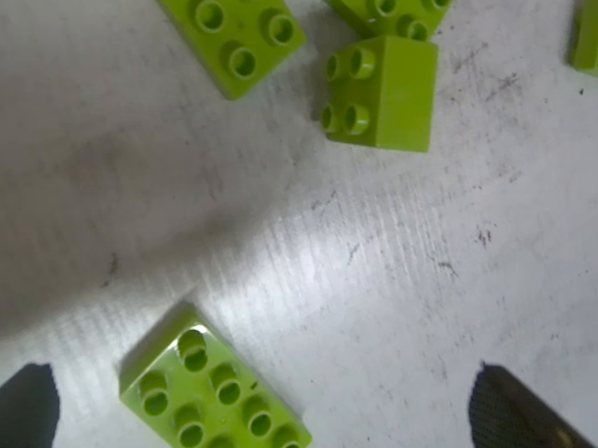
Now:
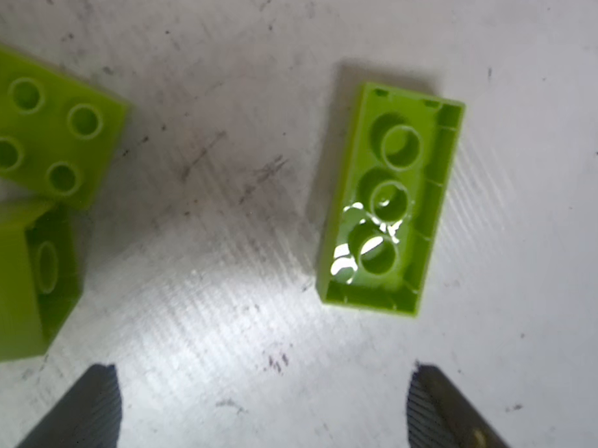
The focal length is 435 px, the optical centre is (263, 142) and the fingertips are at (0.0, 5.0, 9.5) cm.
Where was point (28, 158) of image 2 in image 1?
[399, 11]
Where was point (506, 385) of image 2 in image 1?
out of view
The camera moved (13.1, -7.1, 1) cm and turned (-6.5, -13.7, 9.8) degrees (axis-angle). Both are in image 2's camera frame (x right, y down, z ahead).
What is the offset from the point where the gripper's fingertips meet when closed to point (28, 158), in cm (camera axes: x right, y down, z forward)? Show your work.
Match in image 1: (399, 11)
Lens distortion: small
Without the rotation = (399, 11) rotated by (6.5, 13.7, -9.8) degrees = (500, -98)
Disparity in x = 500 − 28 = 472 px
Pixels from centre = 500 − 263 = 237 px
Depth = (focal length × move right − pixels from centre × move ahead) / disparity = (435 × 13.1 − 237 × 1) / 472 = (5698.5 − 237) / 472 = 5461.5 / 472 = 11.6 cm
Right of the camera = (x − centre x) × depth / focal length = (28 − 263) × 11.6 / 435 = -6.3 cm
Down from the camera = (y − centre y) × depth / focal length = (158 − 142) × 11.6 / 435 = 0.4 cm
Offset = (right, down, depth) − fingertips = (-6.3, 0.4, 11.6) − (0.0, 5.0, 9.5) = (-6.3, -4.6, 2.1) cm
Is that point where the fingertips would close? no
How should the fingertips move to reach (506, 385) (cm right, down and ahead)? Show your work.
Match in image 1: out of view, so can't triangulate
Depth ≈ 15.7 cm
Right of the camera ≈ 8.8 cm
Down from the camera ≈ 8.2 cm
Offset = (right, down, depth) − fingertips = (8.8, 8.2, 15.7) − (0.0, 5.0, 9.5) = (8.8, 3.2, 6.2) cm
Is that point where the fingertips would close? no
